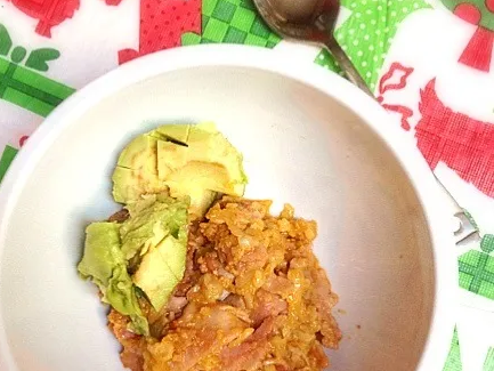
In this picture, how far from the camera is the metal spoon at 306,6? [centimeters]
40.9 centimeters
In this picture, how far from the camera is the food portion in bowl? [centimeters]
37.3 centimeters
In this picture, how far from the camera is the avocado slice at 180,166? [centimeters]
37.2 centimeters
In this picture, how far from the camera is the spot at pixel 305,311? [centimeters]
38.3 centimeters
In this picture, how far from the camera is the spot at pixel 307,263? [centimeters]
38.4 centimeters
